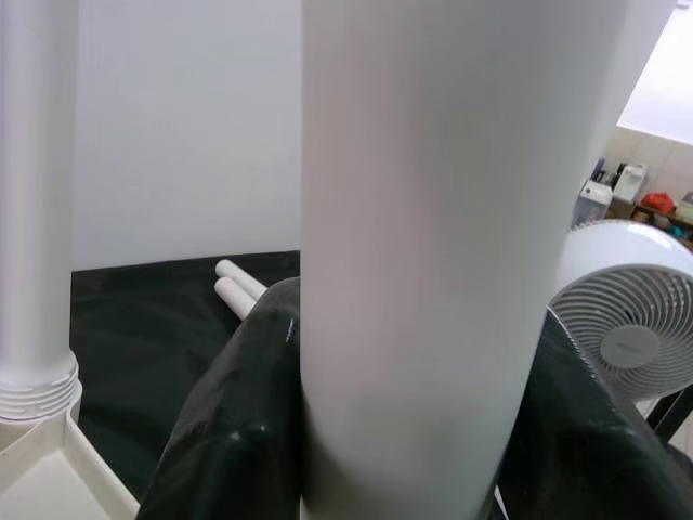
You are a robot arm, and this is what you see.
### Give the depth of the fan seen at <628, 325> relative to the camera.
59.3 centimeters

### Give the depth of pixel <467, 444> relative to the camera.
5.7 centimeters

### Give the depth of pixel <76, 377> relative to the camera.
29.6 centimeters

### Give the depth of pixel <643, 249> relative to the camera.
59.2 centimeters

